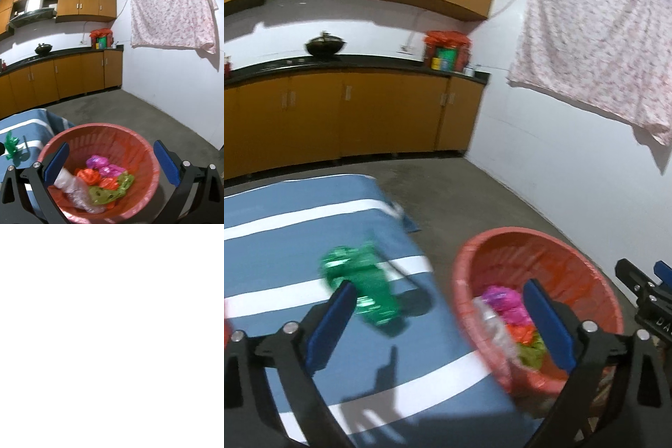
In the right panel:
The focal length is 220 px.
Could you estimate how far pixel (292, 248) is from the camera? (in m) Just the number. 0.211
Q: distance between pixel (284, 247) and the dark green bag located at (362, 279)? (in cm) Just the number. 14.4
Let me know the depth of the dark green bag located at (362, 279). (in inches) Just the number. 6.1
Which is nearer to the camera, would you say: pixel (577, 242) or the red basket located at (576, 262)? red basket located at (576, 262)
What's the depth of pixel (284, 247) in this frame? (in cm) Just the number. 20.8
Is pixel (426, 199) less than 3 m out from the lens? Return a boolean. True
